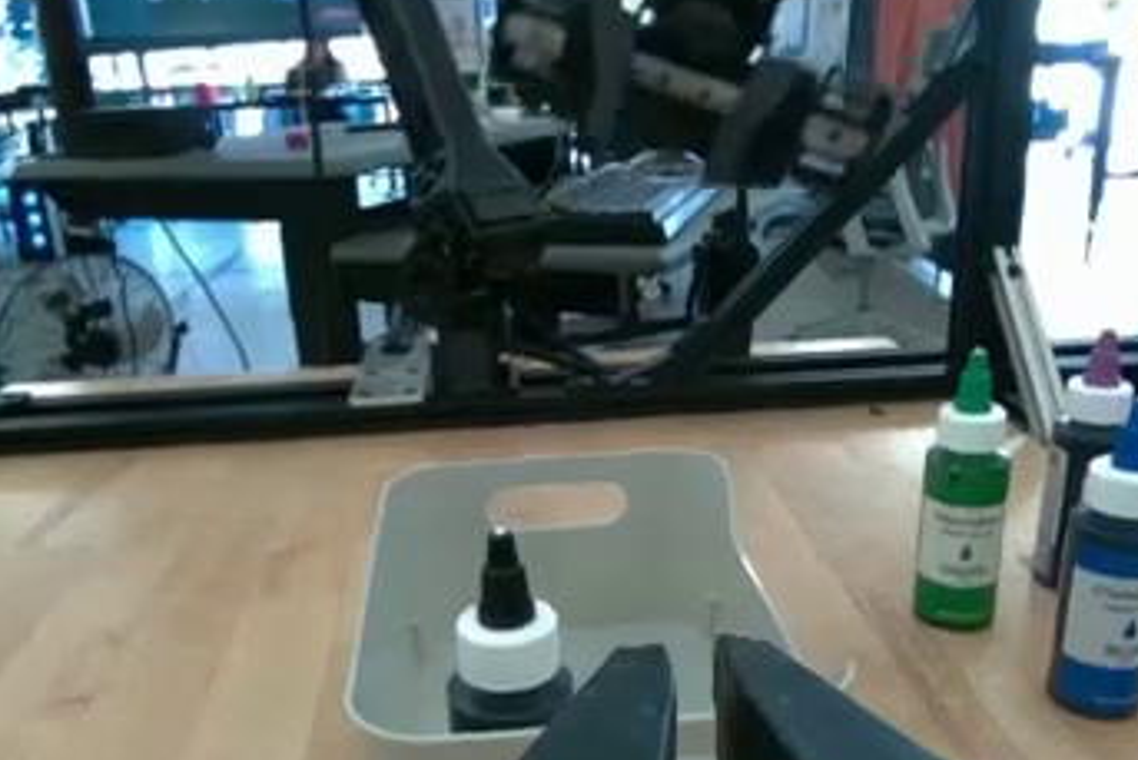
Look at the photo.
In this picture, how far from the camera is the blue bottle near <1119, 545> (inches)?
15.1 in

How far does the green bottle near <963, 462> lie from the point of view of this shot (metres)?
0.446 m

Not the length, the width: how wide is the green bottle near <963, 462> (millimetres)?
34 mm

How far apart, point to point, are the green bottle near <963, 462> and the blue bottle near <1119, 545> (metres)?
0.078 m

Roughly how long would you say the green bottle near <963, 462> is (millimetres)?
120 mm

